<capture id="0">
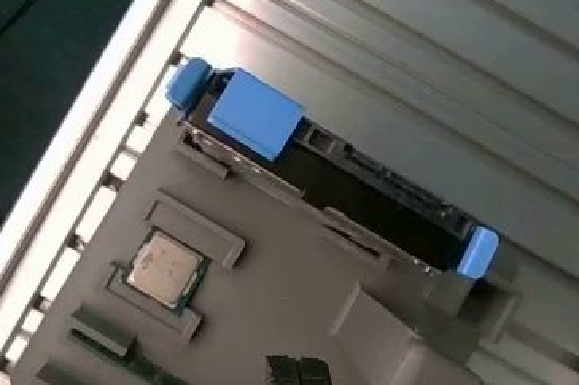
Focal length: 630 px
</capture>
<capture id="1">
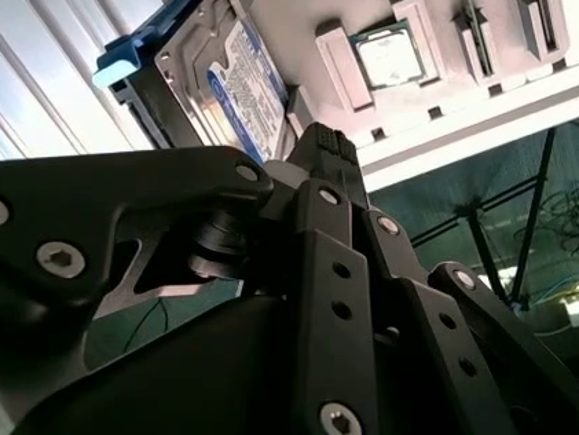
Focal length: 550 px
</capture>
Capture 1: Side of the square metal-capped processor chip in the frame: right.
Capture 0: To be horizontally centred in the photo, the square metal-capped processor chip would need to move right.
